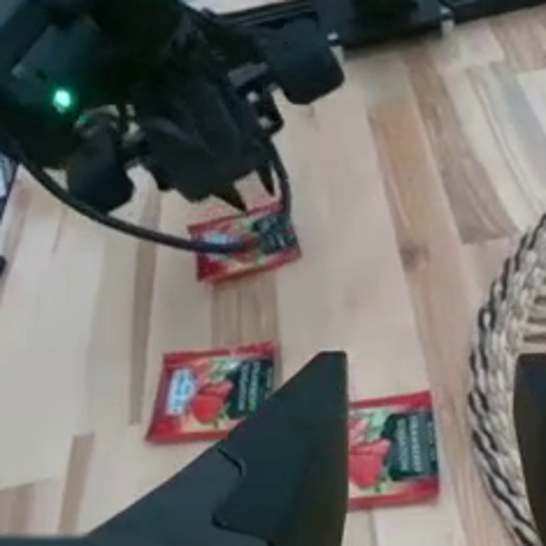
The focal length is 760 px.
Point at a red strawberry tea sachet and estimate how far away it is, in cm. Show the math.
Pixel: (391, 421)
Edges: (393, 398), (393, 503)
Size in the image = 503 - 398 = 105 px
True size: about 6.1 cm
Depth = focal length * true size / size in the image = 760 * 6.1 / 105 = 44.2 cm
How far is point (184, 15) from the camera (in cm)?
41.9
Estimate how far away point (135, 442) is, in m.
0.452
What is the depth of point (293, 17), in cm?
76.5
